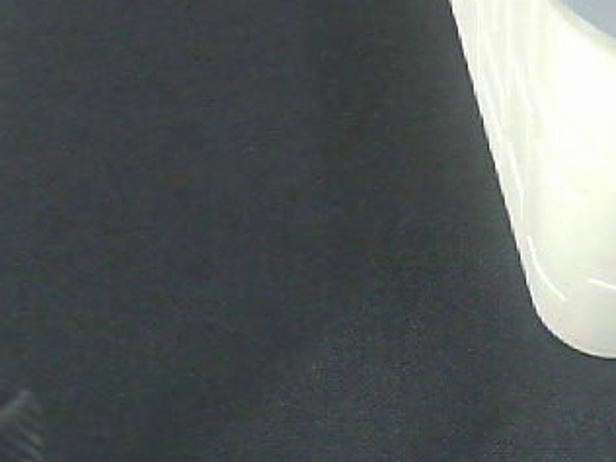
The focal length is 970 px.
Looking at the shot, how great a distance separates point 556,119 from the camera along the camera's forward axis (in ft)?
1.016

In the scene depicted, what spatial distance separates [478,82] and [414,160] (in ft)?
0.171

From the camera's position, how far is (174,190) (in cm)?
48.2

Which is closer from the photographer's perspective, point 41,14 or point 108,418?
point 108,418

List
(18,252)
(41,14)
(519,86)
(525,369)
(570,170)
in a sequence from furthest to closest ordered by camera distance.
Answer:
1. (41,14)
2. (18,252)
3. (525,369)
4. (519,86)
5. (570,170)

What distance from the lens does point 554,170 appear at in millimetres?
330

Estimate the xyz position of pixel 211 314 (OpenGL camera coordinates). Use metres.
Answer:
(-0.042, -0.037, -0.439)

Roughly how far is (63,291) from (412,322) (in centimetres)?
15.7

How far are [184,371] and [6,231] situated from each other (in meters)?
0.118

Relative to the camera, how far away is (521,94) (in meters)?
0.360

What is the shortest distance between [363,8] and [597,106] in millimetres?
286

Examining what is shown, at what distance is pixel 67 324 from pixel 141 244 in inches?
1.94

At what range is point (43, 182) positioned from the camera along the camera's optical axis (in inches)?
19.36

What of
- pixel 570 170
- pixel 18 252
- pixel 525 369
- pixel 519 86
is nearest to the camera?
pixel 570 170

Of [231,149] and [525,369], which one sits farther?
[231,149]

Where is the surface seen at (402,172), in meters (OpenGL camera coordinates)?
(0.047, 0.029, -0.477)

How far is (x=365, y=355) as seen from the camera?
0.421 metres

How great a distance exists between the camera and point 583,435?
39.1 cm

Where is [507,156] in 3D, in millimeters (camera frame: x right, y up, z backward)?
(88, 33, -424)

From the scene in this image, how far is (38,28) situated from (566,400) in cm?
35.0

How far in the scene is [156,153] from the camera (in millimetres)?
497

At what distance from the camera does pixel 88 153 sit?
501 millimetres

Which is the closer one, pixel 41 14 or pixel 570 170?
pixel 570 170
